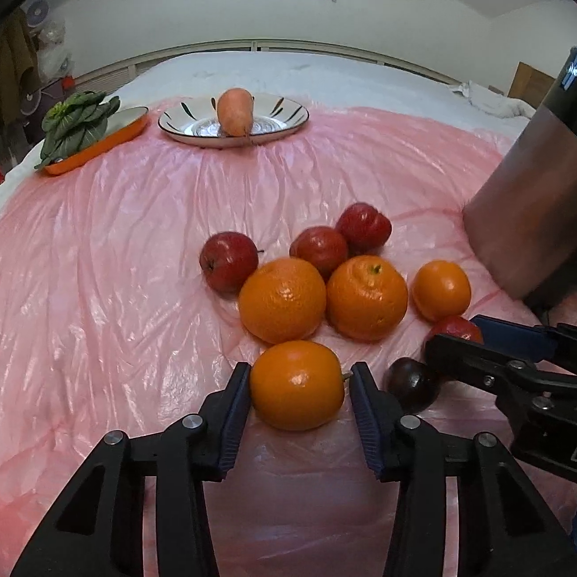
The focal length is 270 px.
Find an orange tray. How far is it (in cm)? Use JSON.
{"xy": [120, 133], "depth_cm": 22.8}
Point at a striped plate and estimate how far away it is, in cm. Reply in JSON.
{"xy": [289, 117], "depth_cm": 30.8}
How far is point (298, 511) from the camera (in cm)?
8.4
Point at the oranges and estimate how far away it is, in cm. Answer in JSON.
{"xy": [366, 295], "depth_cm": 12.6}
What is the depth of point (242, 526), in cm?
7.9
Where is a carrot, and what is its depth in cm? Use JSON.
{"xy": [234, 111], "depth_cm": 22.5}
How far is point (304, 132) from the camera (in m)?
0.269
